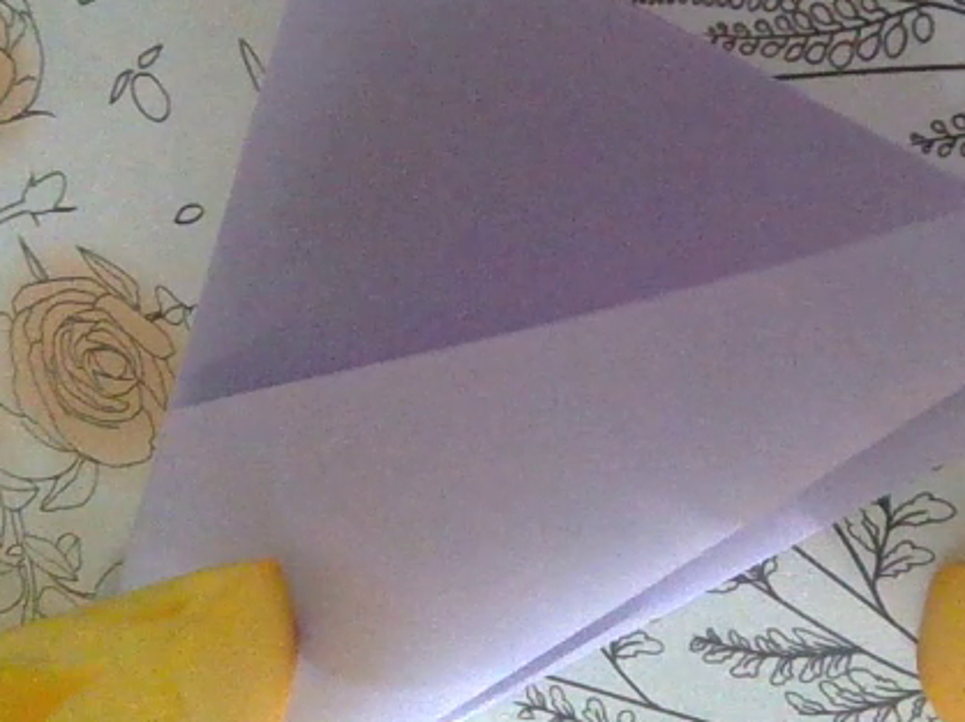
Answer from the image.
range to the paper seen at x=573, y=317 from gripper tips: 3.2 cm
